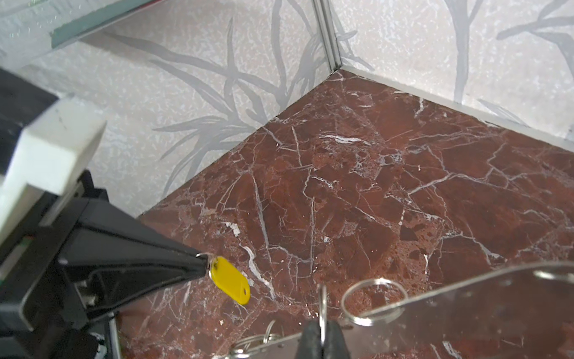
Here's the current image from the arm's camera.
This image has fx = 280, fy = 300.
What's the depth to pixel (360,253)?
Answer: 16.7 inches
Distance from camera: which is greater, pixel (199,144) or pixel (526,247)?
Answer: Pixel (199,144)
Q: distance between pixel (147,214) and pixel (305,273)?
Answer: 16.7 inches
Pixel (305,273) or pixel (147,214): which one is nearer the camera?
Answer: Pixel (305,273)
